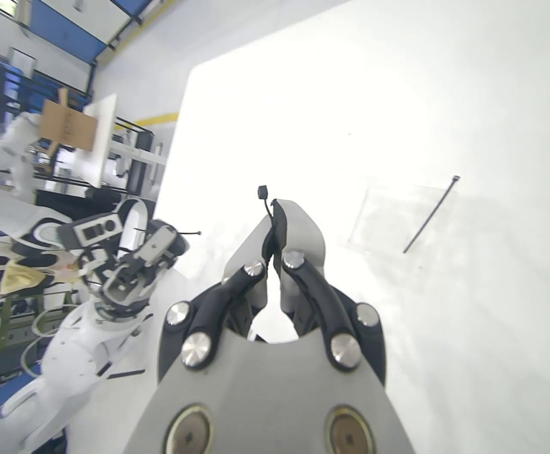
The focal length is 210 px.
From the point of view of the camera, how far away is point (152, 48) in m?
2.272

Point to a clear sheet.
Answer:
[386, 215]

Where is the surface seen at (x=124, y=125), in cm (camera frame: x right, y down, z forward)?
(-148.7, -88.8, 184.2)

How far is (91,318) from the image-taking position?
10.73 inches

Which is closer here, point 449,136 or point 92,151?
point 449,136

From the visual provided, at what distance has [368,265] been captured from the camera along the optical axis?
0.851 ft

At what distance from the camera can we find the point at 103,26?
2758 mm

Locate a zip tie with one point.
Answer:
[263,192]

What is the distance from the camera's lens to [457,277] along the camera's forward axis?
21.0 cm

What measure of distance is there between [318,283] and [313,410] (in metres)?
0.037

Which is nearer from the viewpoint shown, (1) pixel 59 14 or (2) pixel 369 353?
(2) pixel 369 353

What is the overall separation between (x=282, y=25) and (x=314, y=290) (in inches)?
66.69

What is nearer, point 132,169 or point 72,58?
point 132,169

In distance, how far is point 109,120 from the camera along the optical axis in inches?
44.05

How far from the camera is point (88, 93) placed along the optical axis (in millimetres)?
3418

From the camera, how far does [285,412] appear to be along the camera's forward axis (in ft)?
0.154

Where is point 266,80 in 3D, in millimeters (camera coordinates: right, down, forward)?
(-25, -285, 402)

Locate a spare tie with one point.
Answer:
(431,213)

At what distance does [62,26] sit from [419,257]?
5163 mm

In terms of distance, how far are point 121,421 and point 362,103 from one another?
10.967ft
